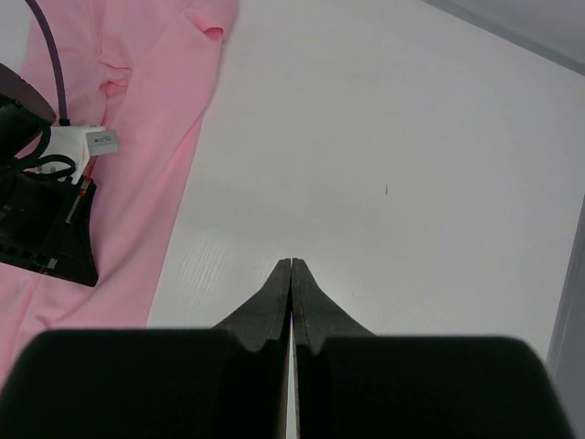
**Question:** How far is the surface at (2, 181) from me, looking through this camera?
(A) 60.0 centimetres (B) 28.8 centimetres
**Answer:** B

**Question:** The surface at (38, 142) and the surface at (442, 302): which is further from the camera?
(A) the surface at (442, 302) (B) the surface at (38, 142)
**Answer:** A

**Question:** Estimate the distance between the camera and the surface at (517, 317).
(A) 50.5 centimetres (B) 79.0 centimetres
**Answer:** A

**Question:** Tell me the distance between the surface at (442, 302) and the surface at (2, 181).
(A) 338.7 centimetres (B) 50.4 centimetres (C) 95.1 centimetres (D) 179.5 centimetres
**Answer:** B

